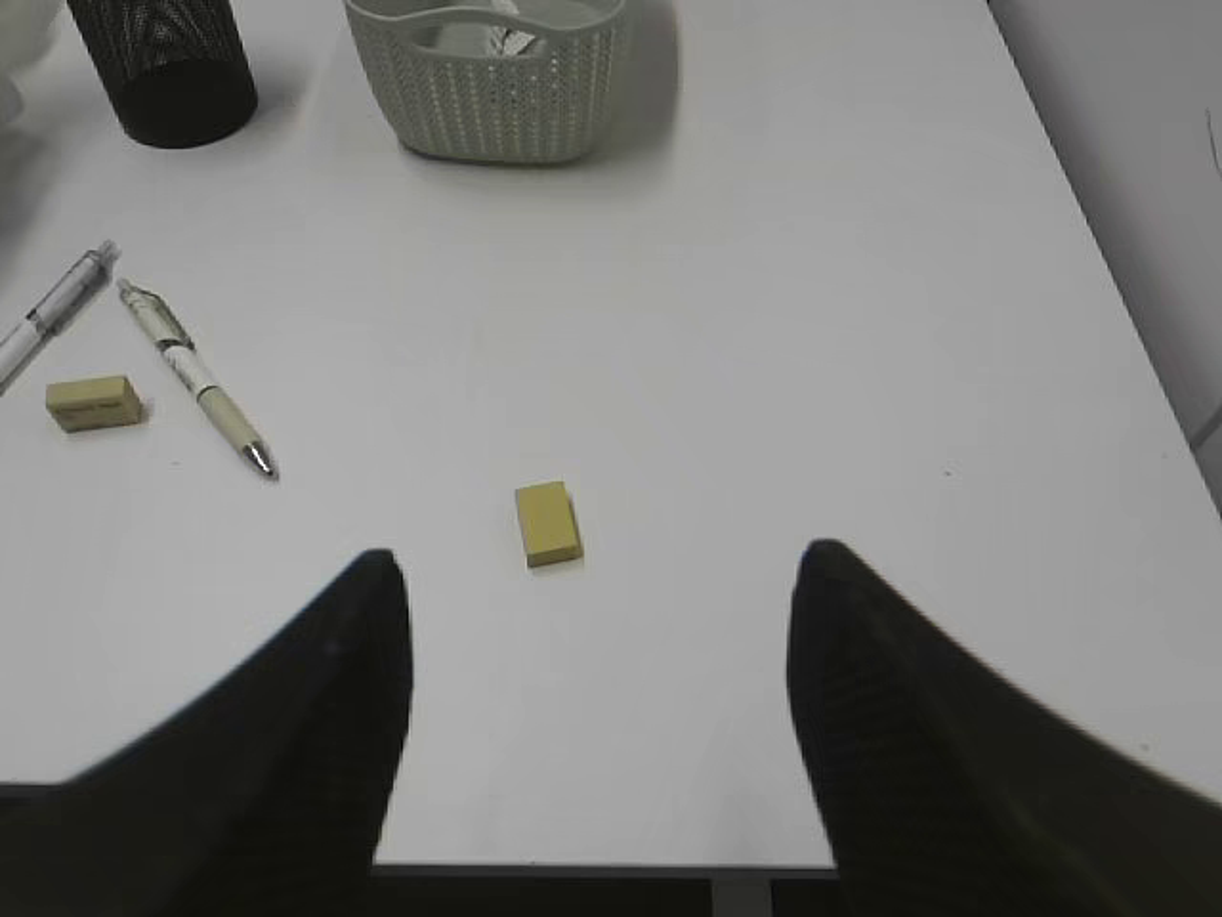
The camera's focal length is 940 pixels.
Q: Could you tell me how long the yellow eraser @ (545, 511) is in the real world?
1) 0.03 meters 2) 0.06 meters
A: 1
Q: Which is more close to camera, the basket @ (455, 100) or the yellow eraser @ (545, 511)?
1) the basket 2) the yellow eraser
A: 2
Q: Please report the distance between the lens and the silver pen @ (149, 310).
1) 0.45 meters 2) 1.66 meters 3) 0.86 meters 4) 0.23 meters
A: 1
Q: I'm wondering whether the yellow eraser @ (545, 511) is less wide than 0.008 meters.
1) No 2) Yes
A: 1
